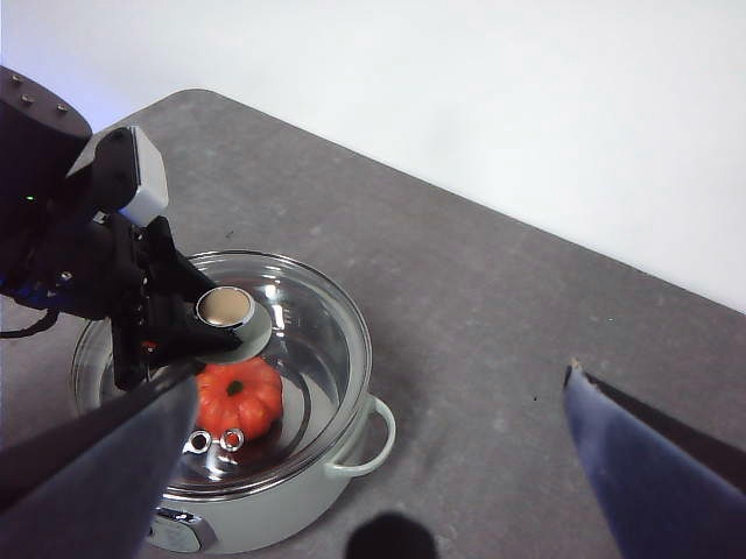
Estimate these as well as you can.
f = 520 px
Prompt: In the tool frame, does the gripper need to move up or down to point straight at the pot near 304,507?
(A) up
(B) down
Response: B

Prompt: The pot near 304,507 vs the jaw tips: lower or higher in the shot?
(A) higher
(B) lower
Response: B

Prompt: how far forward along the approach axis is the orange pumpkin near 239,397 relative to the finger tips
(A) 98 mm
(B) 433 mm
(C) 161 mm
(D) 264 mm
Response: D

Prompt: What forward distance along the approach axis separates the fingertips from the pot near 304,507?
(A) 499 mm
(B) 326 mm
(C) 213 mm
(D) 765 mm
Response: C

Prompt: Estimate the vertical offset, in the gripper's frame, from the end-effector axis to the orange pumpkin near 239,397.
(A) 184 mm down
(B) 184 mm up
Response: A

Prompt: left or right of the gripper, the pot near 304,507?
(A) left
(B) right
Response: A

